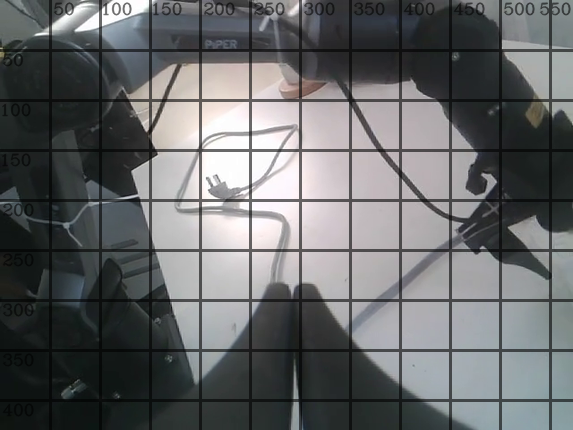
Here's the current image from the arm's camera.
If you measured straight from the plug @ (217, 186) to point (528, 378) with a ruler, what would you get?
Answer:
Just about 0.541 m.
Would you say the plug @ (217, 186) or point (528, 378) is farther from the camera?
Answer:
The farther one is the plug @ (217, 186).
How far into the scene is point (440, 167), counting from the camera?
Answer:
It's roughly 0.606 m from the lens.
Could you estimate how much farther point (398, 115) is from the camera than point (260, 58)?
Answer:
Just about 0.442 m.
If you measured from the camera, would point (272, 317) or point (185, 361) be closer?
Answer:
Point (272, 317) is closer.
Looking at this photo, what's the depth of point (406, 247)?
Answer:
Close to 0.511 m.
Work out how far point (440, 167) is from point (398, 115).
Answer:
The distance is about 0.192 m.
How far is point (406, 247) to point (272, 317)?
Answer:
About 0.440 m.
